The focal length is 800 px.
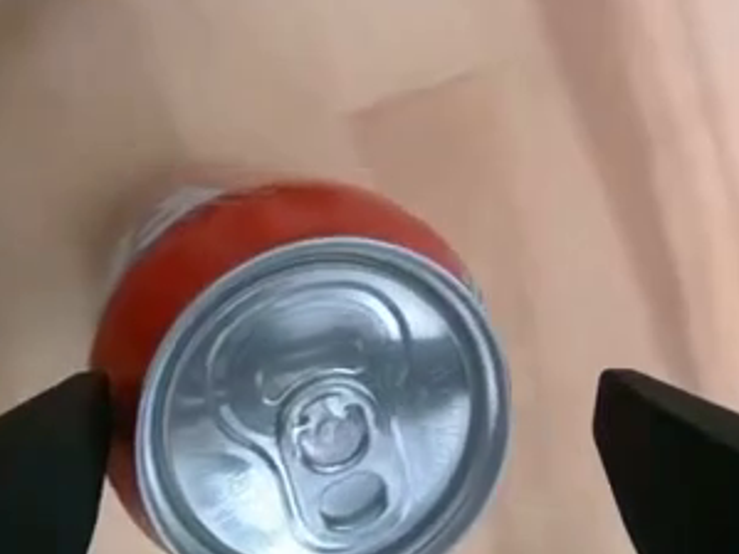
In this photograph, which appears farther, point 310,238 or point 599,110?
point 599,110

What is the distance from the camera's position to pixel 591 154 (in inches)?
10.19

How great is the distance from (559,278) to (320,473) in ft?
0.547

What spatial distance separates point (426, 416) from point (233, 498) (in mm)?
30

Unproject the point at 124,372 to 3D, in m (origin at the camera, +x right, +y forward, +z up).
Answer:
(-0.033, 0.104, -0.013)

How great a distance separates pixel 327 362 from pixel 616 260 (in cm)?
18.2

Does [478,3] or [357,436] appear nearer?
[357,436]

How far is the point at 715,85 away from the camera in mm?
270

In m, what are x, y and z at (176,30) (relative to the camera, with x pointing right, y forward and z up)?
(-0.052, 0.208, 0.066)

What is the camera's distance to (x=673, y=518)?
3.66 inches

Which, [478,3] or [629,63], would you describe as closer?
[478,3]

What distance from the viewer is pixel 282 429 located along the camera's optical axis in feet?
0.360

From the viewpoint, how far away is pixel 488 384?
0.118 meters

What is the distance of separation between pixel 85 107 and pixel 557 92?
0.141 m

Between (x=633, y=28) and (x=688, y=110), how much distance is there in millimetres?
34

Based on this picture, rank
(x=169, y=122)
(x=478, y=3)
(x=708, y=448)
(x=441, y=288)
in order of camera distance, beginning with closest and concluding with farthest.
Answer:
(x=708, y=448)
(x=441, y=288)
(x=169, y=122)
(x=478, y=3)

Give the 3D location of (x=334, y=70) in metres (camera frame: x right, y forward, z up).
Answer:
(-0.010, 0.225, 0.058)

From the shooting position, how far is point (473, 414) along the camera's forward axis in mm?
118

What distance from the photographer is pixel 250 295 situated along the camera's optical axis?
0.336 feet

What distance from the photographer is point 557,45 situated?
248 mm

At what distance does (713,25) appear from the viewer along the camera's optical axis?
266 mm

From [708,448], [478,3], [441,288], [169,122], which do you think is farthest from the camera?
[478,3]

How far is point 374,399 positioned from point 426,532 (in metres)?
0.022
